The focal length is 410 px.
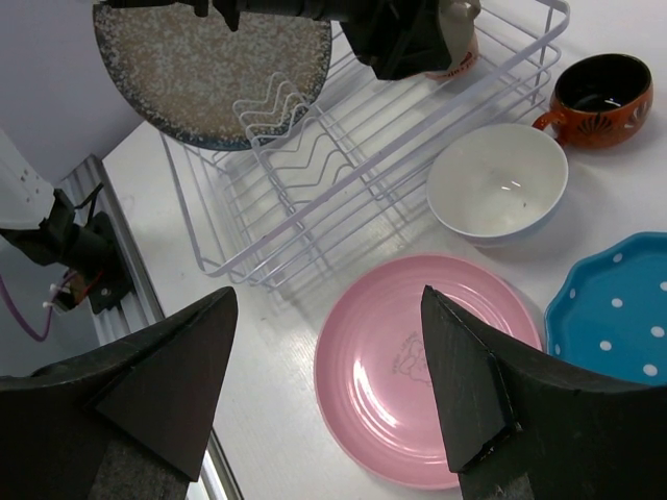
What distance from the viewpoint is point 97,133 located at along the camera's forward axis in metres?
0.799

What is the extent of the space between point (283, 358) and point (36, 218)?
35.4 cm

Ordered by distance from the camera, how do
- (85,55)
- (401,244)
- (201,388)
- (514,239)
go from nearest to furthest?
(201,388)
(514,239)
(401,244)
(85,55)

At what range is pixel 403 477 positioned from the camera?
1.066 feet

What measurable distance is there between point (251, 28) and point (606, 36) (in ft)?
1.346

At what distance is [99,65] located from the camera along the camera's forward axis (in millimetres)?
731

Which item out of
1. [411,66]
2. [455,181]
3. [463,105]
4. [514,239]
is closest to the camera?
[514,239]

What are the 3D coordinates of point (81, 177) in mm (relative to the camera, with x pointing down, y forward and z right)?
(-138, 793, -508)

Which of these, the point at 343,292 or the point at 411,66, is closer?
the point at 411,66

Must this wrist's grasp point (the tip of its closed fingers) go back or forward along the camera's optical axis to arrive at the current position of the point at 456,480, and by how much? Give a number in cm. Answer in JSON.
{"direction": "back", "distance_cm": 4.7}

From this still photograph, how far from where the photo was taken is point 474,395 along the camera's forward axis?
0.287 ft

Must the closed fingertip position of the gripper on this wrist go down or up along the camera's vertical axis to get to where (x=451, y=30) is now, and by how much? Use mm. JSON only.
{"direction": "up", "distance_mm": 213}

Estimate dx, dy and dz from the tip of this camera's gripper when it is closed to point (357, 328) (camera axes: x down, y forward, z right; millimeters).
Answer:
(61, 257, 21)

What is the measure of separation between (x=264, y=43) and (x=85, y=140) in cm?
49.0

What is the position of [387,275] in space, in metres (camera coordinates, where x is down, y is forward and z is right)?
(0.027, 0.407, 0.045)

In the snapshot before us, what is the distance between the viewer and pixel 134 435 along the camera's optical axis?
0.078 meters

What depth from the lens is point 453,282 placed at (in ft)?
1.265

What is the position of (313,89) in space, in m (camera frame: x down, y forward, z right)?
(-0.218, 0.560, -0.039)

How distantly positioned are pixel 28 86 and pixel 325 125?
539mm

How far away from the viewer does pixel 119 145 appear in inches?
31.47

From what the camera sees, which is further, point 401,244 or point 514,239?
point 401,244

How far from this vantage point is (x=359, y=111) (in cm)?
55.7

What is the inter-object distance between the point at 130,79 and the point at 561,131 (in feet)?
1.593

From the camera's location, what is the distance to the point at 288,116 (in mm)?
568

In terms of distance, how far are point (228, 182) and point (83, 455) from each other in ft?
1.867

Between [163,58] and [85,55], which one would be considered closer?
[163,58]

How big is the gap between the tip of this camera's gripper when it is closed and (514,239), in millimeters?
242
